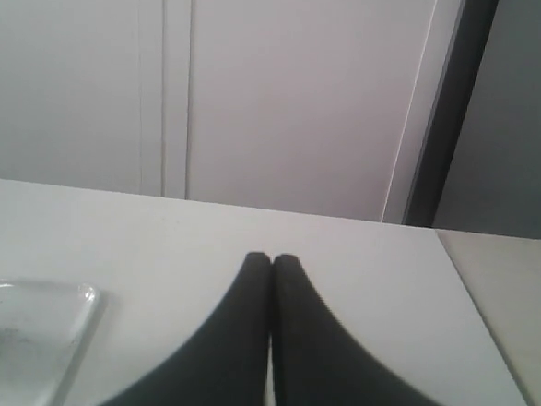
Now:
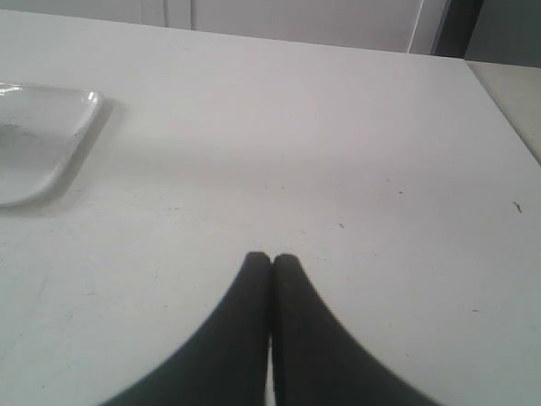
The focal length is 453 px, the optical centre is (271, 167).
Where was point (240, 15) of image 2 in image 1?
[229, 158]
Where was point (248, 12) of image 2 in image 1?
[237, 155]
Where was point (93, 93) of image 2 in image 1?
[90, 289]
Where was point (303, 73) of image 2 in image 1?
[285, 249]
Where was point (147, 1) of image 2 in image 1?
[144, 145]
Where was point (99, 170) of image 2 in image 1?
[91, 384]
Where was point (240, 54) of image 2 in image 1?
[227, 228]
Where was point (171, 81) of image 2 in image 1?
[163, 265]
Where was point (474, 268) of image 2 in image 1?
out of view
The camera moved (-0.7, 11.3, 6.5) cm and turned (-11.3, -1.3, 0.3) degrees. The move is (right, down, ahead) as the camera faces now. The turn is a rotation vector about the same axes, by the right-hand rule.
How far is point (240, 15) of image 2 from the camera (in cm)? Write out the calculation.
Match in image 1: (229, 158)
Lens distortion: small
Without the rotation = (229, 158) rotated by (11.3, 1.3, -0.3) degrees = (238, 67)
Parallax in y = 67 - 15 = 52 px
Pixels from centre = 67 - 167 = -100 px
Depth = (focal length * move down - pixels from centre * move ahead) / parallax = (453 * 11.3 - (-100) * 6.5) / 52 = (5118.9 - (-650)) / 52 = 5768.9 / 52 = 110.9 cm
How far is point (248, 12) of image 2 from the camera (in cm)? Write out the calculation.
Match in image 1: (237, 155)
Lens distortion: small
Without the rotation = (237, 155) rotated by (11.3, 1.3, -0.3) degrees = (246, 64)
Parallax in y = 64 - 12 = 52 px
Pixels from centre = 64 - 167 = -103 px
Depth = (focal length * move down - pixels from centre * move ahead) / parallax = (453 * 11.3 - (-103) * 6.5) / 52 = (5118.9 - (-669.5)) / 52 = 5788.4 / 52 = 111.3 cm
